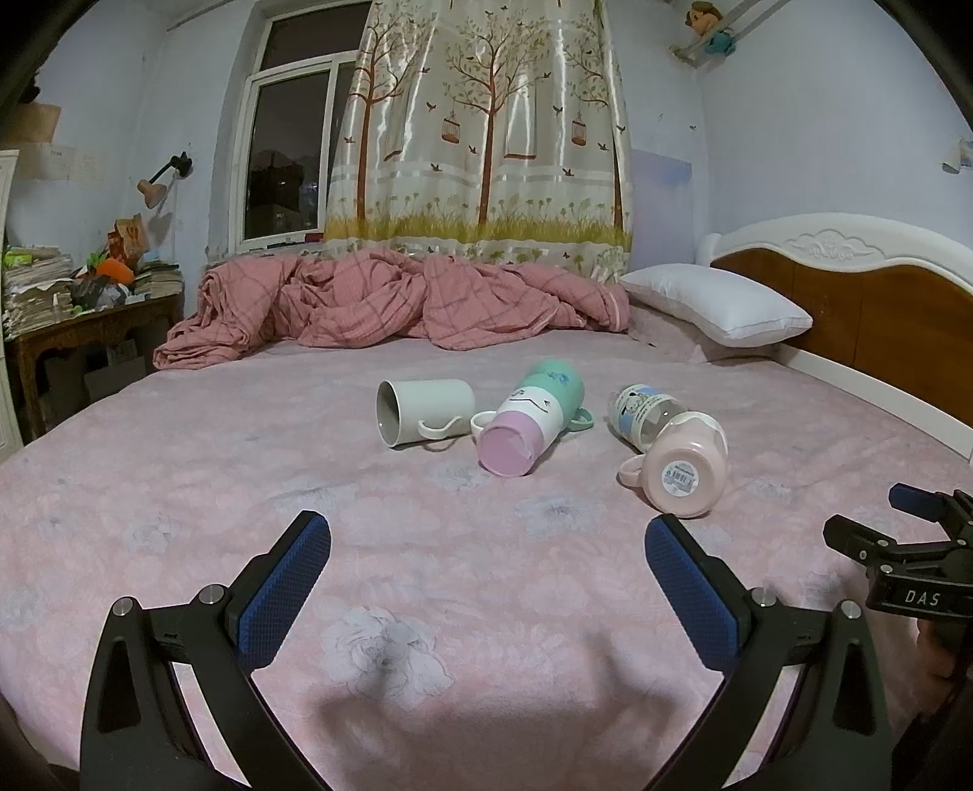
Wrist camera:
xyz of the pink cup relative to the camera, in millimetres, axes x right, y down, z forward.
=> (176, 53, 293)
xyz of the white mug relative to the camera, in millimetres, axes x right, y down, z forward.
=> (-69, 7, 439)
